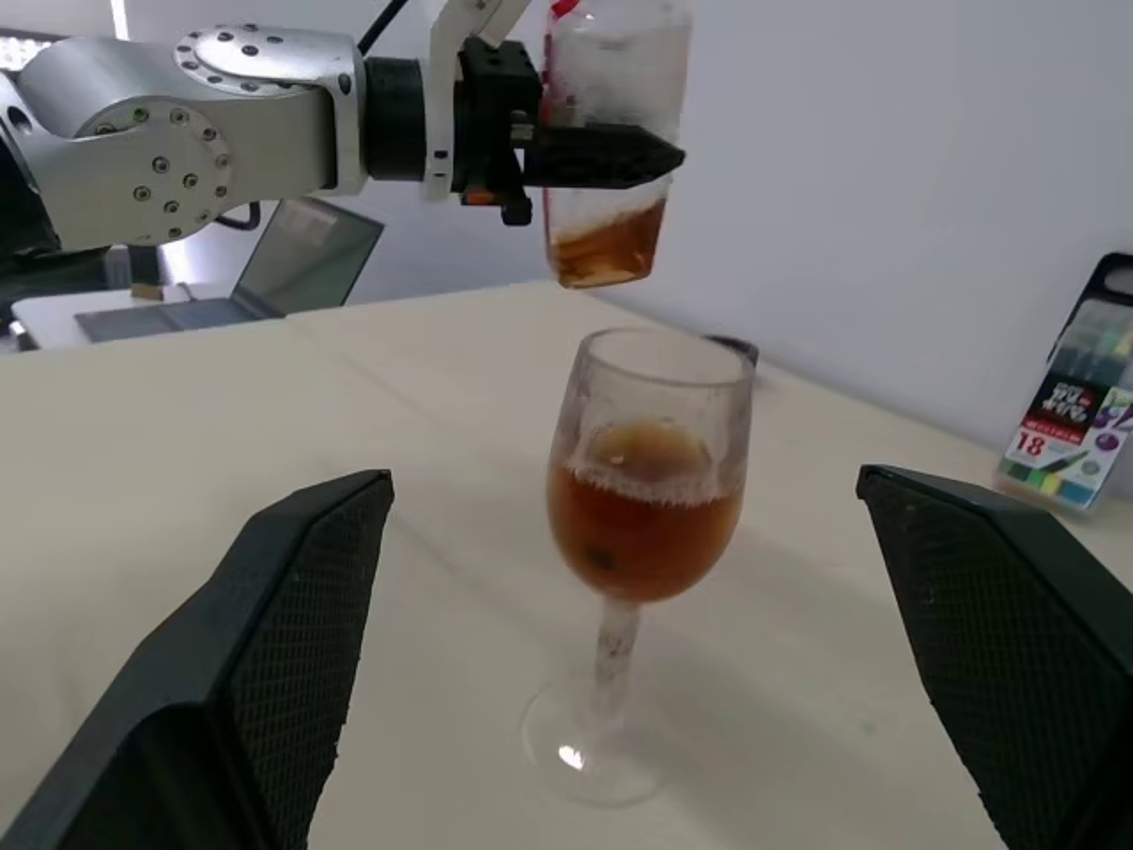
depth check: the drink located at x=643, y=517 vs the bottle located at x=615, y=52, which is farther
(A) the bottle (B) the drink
A
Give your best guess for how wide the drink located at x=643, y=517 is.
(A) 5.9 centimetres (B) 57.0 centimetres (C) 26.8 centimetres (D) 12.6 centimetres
A
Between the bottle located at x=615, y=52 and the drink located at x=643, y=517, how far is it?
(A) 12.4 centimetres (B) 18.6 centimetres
B
